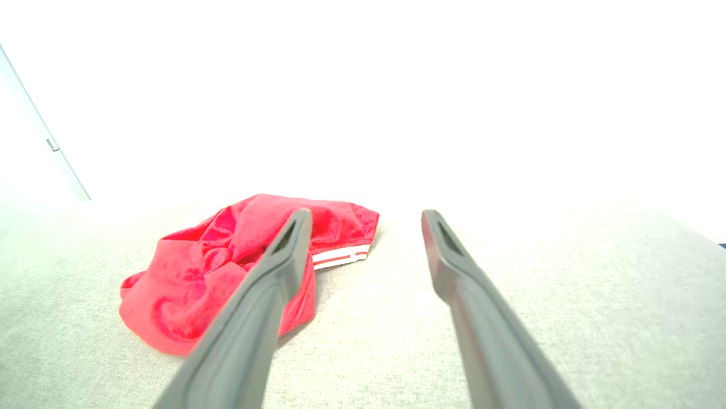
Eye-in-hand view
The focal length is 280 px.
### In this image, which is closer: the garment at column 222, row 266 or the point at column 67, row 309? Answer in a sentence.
Checking the garment at column 222, row 266 against the point at column 67, row 309, the one with less depth is the garment at column 222, row 266.

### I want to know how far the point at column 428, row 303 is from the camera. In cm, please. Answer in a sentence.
The distance between the lens and the point at column 428, row 303 is 24 centimetres.

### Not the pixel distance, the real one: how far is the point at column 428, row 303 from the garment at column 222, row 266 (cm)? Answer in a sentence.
The actual distance between the point at column 428, row 303 and the garment at column 222, row 266 is close to 17 centimetres.

